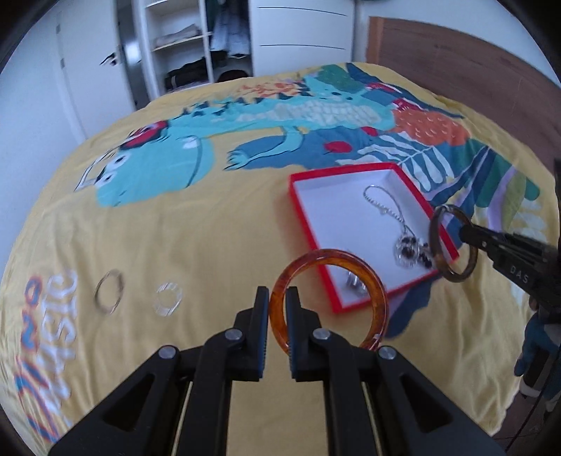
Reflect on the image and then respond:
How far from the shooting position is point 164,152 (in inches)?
18.24

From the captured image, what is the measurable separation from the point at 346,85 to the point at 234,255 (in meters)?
0.88

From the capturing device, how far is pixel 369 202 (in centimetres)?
32.7

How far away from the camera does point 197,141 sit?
1.574ft

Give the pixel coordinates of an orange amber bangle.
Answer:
(377, 296)

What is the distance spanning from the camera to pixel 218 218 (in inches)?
12.54

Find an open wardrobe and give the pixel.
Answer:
(200, 46)

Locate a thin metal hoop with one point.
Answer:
(109, 292)

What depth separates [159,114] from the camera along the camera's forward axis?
66.5 cm

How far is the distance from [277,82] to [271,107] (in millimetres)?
355

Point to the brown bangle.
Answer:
[452, 277]

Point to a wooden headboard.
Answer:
(466, 67)

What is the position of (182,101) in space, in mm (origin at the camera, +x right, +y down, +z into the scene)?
(-410, -579, 725)

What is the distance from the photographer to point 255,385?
0.607 ft

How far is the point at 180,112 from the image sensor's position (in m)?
0.63

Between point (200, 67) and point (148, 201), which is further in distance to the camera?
point (200, 67)

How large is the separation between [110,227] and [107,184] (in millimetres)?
181

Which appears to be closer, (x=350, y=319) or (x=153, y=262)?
(x=350, y=319)

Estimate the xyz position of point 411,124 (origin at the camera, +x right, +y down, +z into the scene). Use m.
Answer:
(0.398, -0.332, 0.485)

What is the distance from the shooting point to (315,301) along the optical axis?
0.789ft

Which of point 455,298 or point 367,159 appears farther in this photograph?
point 367,159

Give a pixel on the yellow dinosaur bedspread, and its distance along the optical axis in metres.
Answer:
(196, 225), 0.312 metres

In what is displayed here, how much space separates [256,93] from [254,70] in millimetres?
657
